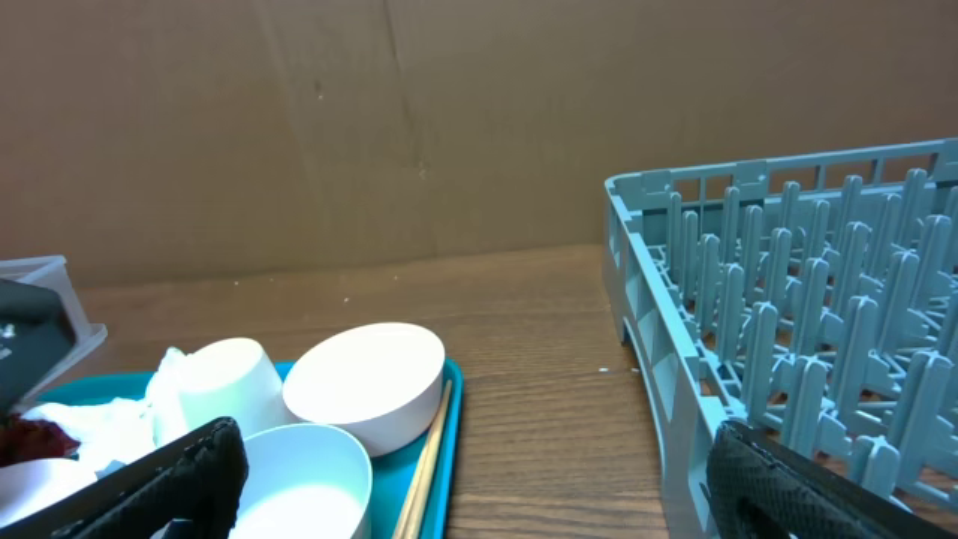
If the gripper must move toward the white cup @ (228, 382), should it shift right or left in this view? left
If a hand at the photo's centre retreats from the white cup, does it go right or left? right
